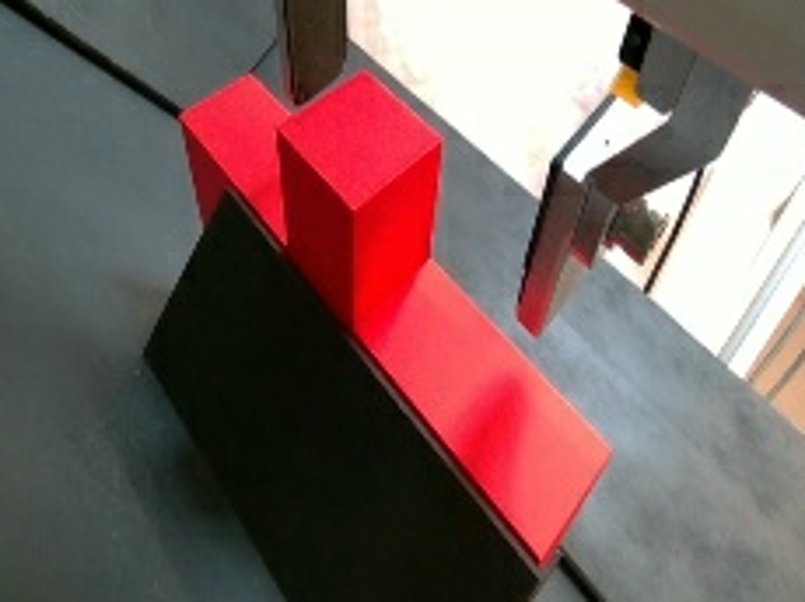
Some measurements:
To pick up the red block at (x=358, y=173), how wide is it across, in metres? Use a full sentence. The real width of the red block at (x=358, y=173) is roughly 0.048 m.
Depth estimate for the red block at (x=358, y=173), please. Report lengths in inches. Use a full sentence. Seen from the camera, the red block at (x=358, y=173) lies at a depth of 5.0 in.
